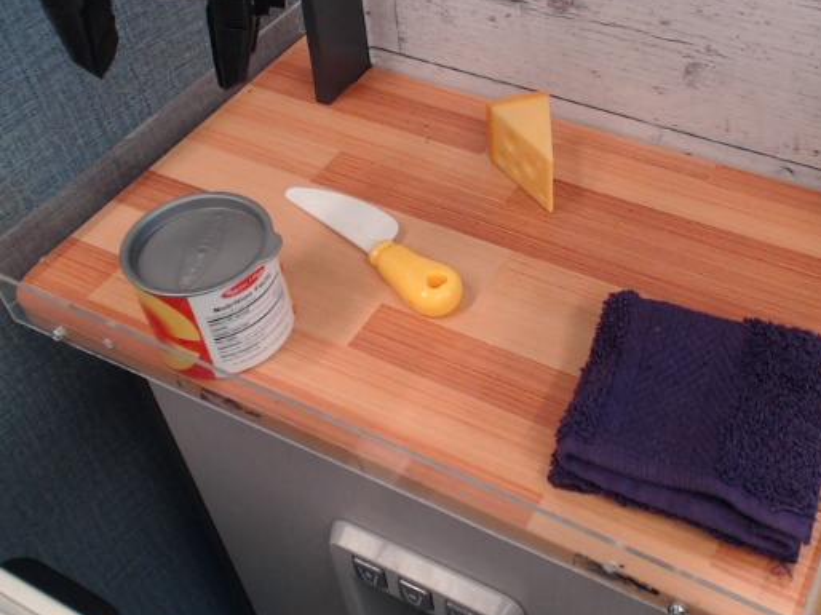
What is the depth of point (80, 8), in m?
0.364
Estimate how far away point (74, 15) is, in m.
0.364
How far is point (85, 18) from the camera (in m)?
0.369
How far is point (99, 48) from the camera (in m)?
0.387
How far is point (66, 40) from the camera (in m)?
0.374
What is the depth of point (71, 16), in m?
0.364
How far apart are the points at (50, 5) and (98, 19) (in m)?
0.023
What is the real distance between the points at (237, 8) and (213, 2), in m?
0.009
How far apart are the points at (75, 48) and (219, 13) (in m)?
0.063
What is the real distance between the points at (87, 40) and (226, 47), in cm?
5.3
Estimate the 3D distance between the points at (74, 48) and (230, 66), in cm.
6.0
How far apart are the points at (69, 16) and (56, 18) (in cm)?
0.5
